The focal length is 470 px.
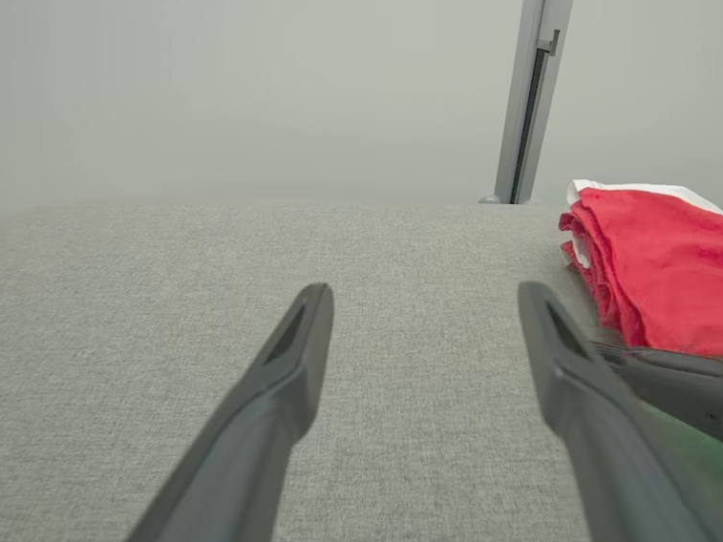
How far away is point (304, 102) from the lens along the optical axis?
2.389 feet

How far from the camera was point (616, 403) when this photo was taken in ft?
0.217

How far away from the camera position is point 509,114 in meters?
0.710

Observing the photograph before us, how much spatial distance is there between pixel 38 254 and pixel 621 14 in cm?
73.1

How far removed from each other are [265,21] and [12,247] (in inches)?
17.59

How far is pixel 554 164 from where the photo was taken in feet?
2.404

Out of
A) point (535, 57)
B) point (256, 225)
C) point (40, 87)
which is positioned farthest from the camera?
point (40, 87)

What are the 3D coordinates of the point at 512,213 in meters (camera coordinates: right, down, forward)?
(0.145, -0.056, 0.435)

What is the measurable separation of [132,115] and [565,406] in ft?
2.710

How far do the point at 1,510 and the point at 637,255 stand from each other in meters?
0.335

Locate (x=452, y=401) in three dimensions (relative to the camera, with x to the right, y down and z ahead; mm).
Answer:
(46, 67, 236)

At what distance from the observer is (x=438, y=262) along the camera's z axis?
0.350 metres

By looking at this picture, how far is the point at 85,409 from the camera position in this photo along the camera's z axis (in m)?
0.248

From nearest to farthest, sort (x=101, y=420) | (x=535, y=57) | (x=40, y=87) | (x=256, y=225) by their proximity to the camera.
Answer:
(x=101, y=420) → (x=256, y=225) → (x=535, y=57) → (x=40, y=87)

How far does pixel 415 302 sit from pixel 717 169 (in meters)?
0.713

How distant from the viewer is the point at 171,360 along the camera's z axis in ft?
0.893

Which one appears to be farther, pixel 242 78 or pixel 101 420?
pixel 242 78

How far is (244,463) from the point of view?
6.8cm

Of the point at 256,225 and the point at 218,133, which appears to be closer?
the point at 256,225

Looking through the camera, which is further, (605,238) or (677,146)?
(677,146)

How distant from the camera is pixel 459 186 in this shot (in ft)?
2.570

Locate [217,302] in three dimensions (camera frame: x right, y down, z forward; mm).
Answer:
(-89, 20, 314)

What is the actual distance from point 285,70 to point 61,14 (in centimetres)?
30.5
